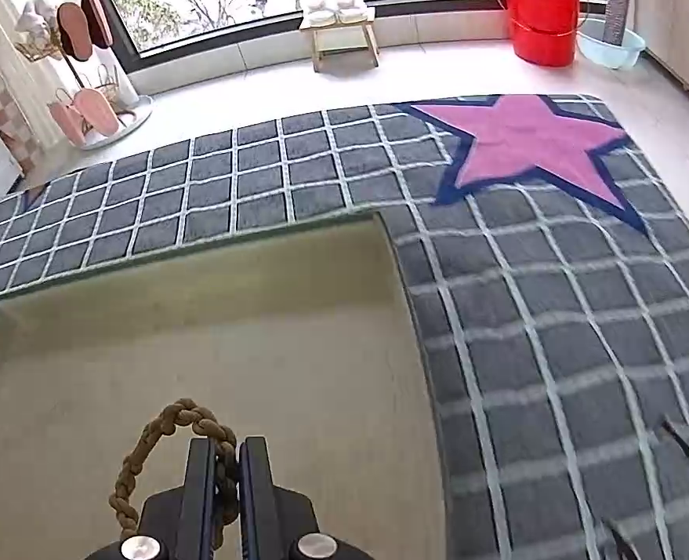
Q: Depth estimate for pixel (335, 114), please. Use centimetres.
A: I'd say 43.0 centimetres.
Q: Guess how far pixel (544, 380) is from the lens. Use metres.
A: Estimated at 0.234 metres.
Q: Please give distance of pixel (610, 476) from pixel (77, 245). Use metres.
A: Just about 0.416 metres.
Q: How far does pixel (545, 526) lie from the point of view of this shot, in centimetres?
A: I'd say 18.5 centimetres.
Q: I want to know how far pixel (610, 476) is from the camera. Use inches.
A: Maybe 7.6 inches.
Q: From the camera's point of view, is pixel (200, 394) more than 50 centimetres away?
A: no
